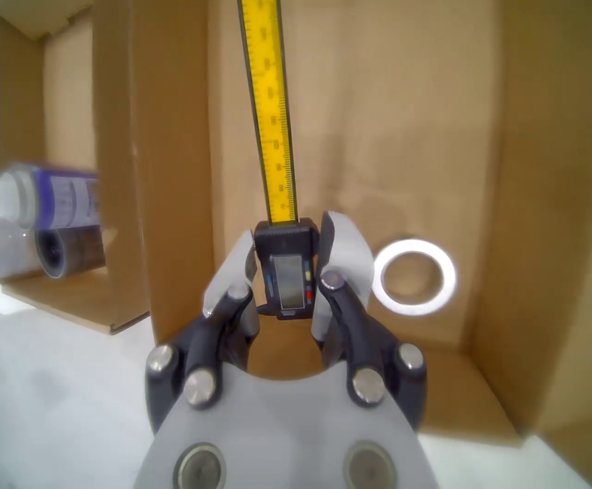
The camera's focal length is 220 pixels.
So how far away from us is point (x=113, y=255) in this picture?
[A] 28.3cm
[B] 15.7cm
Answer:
B
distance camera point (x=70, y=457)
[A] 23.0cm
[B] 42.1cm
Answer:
B
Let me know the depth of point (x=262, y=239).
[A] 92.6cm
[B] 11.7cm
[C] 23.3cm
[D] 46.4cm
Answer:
B
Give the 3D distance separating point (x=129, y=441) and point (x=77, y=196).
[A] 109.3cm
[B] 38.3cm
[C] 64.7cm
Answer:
B
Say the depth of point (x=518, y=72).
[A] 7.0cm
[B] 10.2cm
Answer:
B
